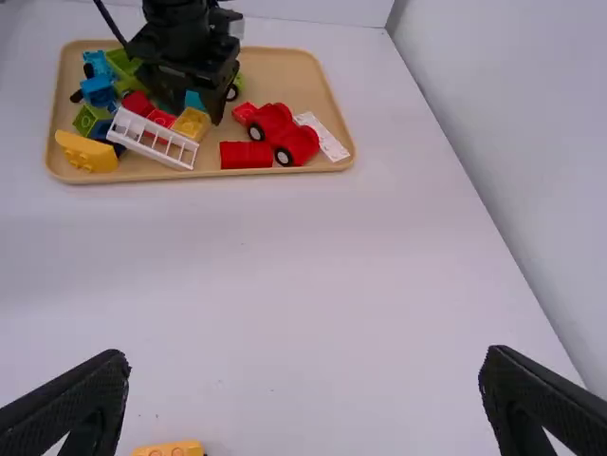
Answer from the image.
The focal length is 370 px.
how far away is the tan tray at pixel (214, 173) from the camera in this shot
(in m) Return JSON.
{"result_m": 0.448}
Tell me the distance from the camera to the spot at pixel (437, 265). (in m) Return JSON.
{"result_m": 0.454}
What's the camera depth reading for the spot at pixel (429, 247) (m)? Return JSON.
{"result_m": 0.467}
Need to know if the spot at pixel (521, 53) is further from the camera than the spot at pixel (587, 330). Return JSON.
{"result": true}
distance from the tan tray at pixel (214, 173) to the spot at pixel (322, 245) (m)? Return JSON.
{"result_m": 0.156}
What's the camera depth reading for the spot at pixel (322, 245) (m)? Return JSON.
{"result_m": 0.436}
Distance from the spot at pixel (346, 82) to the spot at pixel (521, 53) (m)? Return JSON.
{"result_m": 0.258}
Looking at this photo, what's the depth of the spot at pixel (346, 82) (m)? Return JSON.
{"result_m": 0.627}
